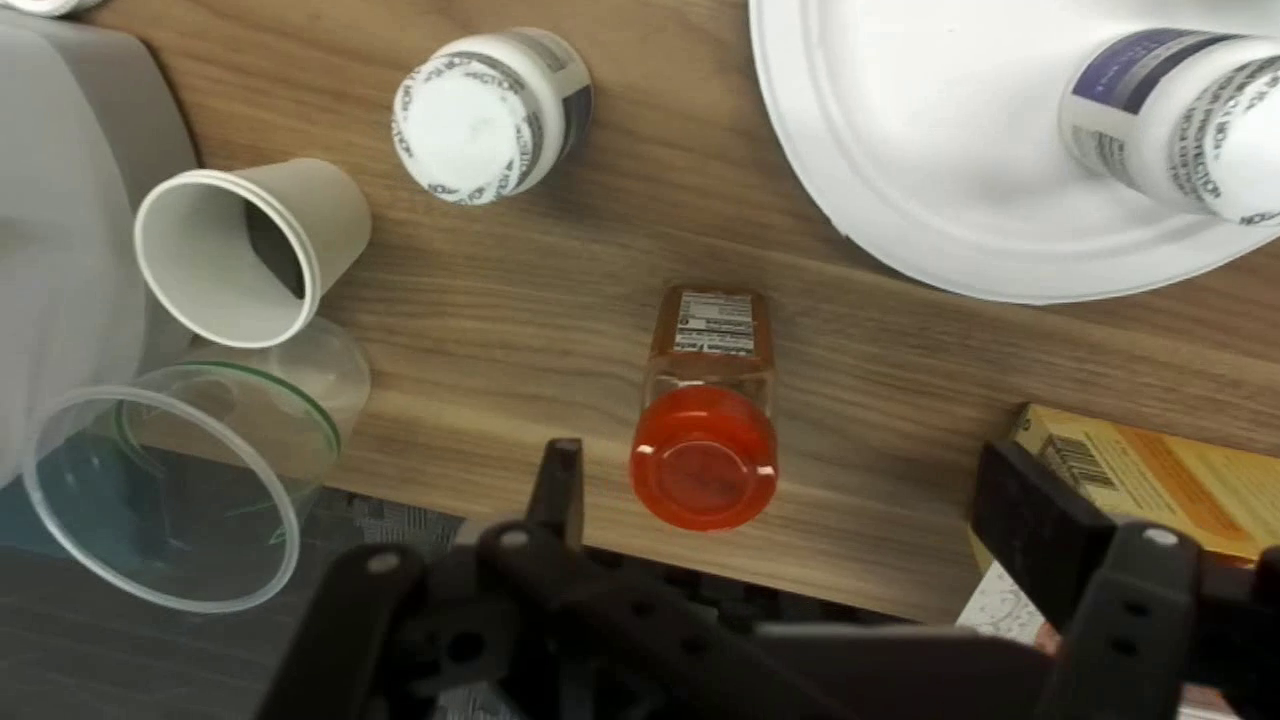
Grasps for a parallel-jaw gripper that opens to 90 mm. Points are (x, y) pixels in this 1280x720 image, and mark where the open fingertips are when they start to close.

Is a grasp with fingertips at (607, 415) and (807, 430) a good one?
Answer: Yes

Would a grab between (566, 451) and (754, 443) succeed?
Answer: No

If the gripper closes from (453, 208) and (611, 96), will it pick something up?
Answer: Yes

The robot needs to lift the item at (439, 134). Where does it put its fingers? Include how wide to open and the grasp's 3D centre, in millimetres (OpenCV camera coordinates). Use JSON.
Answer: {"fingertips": [[439, 5], [555, 210]], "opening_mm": 67, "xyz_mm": [-43, -77, 224]}

